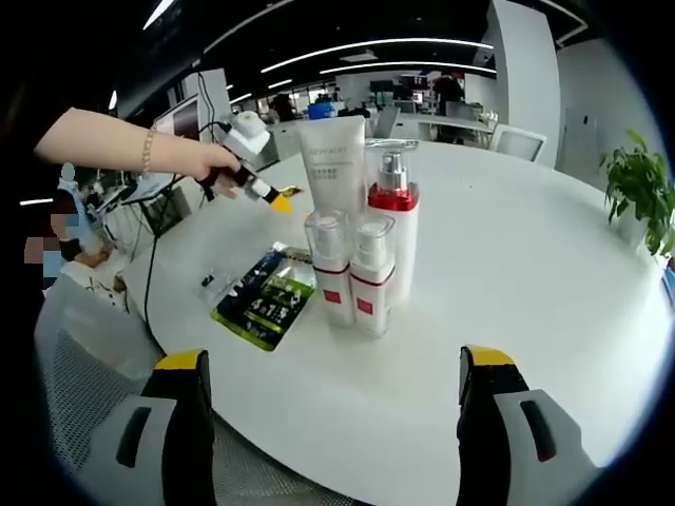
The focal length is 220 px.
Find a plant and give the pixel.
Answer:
(641,195)

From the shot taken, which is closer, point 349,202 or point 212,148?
point 349,202

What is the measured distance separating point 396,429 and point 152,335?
33.3 centimetres

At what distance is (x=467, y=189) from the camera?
1.478 feet

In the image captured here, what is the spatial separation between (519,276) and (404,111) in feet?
13.74

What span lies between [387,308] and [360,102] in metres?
5.74

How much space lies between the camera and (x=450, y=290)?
23.7 cm

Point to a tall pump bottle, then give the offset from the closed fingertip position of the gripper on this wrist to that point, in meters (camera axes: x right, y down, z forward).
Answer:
(388,226), offset (0.024, -0.073, 0.013)

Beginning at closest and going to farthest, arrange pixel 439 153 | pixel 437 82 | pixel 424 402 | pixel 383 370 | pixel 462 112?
1. pixel 424 402
2. pixel 383 370
3. pixel 439 153
4. pixel 462 112
5. pixel 437 82

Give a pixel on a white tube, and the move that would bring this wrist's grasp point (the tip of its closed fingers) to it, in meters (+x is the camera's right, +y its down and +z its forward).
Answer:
(331,169), offset (-0.014, -0.125, 0.047)

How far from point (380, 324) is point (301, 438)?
0.407 feet

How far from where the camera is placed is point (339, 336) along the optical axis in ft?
0.70

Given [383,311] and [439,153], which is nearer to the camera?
[383,311]

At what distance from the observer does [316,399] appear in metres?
0.17

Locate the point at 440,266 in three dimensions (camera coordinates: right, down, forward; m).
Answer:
(0.140, 0.016, 0.271)

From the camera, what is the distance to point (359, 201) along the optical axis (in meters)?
0.18

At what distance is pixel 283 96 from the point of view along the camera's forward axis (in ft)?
11.74

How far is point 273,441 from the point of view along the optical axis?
133 mm

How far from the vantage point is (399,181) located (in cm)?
15.4

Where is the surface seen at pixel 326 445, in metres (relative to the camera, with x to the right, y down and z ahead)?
(-0.006, 0.152, 0.129)
